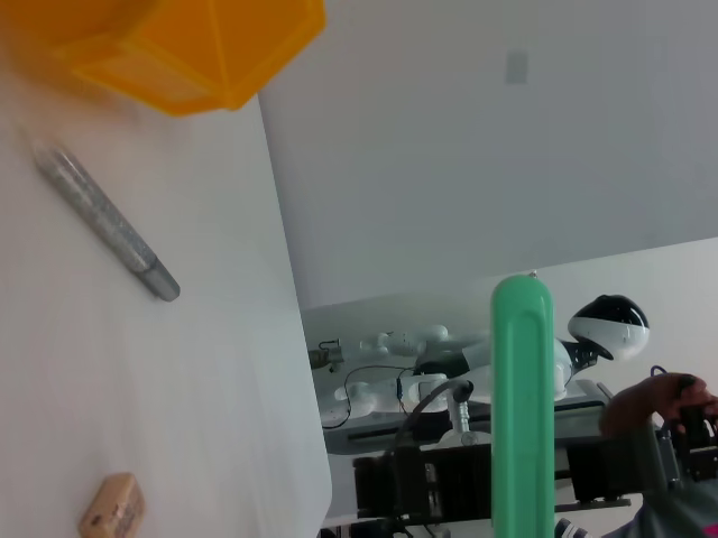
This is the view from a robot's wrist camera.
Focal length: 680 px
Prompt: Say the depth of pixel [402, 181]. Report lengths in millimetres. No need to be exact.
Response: 709

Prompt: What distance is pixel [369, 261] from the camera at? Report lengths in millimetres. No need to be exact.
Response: 724

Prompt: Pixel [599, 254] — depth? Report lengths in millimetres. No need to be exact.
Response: 697

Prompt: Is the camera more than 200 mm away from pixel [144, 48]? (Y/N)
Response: Y

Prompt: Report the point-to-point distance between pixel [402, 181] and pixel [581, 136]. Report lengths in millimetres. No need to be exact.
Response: 182

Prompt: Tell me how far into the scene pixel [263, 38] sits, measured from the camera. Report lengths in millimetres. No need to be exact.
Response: 378

